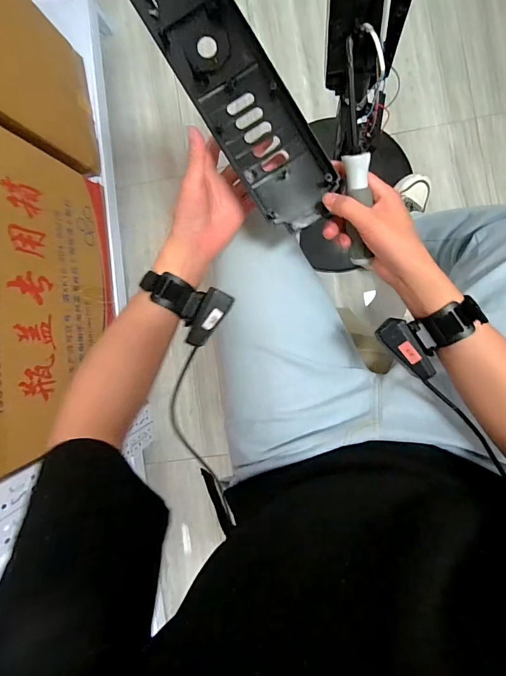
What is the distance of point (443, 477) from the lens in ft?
1.32

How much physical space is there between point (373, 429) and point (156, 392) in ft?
2.68

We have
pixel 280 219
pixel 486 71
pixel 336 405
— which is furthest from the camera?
pixel 486 71

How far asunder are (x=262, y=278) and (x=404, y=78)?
93.3 centimetres

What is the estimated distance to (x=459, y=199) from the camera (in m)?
0.97

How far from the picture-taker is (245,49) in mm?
376

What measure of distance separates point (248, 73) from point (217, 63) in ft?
0.12

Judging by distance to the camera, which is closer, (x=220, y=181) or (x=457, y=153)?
(x=220, y=181)

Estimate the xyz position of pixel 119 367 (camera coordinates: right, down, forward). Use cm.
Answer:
(-13.4, 2.7, 39.7)

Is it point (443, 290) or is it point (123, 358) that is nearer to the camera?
point (443, 290)

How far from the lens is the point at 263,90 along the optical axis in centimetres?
38.4

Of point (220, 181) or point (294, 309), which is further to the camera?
point (294, 309)

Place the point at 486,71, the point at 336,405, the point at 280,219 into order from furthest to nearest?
the point at 486,71
the point at 336,405
the point at 280,219

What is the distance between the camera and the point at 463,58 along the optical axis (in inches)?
38.45

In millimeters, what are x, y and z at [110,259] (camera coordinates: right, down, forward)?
(-352, -199, 947)

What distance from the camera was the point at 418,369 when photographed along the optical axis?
39.0 centimetres

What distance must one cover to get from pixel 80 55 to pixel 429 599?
4.220ft

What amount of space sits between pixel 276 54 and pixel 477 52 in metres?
0.59

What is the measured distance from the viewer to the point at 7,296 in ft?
2.11

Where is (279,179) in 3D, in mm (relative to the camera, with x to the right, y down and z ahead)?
(30, -176, 398)

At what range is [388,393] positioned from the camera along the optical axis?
1.560 feet

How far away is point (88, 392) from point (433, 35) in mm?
1308

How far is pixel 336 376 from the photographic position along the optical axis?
0.50 meters
